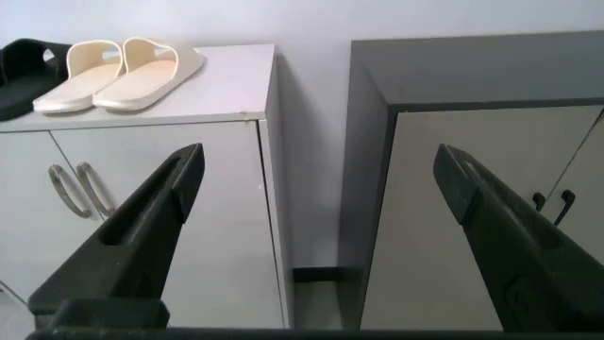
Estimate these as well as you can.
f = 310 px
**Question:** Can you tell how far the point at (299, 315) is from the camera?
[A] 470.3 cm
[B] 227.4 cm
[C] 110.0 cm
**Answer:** [C]

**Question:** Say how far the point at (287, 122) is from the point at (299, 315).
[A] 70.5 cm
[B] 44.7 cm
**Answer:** [A]

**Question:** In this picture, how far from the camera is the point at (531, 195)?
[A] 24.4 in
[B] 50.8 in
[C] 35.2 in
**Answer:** [A]

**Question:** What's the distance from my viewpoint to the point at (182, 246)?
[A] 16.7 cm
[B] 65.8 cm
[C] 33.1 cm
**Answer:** [B]

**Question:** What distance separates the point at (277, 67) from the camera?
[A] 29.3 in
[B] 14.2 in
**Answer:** [A]

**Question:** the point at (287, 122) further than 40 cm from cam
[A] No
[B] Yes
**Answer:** [B]

